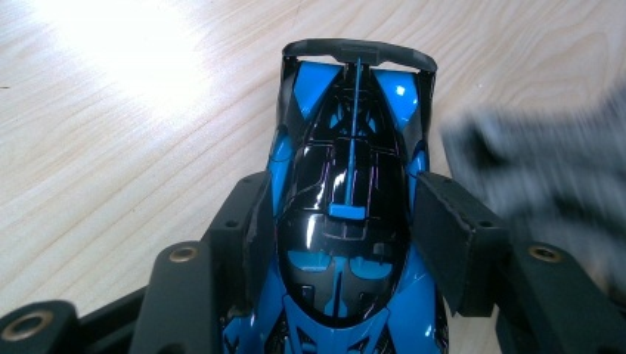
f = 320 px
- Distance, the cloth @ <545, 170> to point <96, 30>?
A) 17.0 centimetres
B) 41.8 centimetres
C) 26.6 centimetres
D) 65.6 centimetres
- C) 26.6 centimetres
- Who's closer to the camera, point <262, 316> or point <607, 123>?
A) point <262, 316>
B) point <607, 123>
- A) point <262, 316>
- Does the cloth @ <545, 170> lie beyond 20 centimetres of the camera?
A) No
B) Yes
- A) No
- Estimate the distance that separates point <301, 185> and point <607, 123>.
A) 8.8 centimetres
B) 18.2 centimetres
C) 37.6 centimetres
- B) 18.2 centimetres
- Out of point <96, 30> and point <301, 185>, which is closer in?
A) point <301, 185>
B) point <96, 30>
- A) point <301, 185>
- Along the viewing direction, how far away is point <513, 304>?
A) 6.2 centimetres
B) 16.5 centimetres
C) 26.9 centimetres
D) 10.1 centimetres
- A) 6.2 centimetres
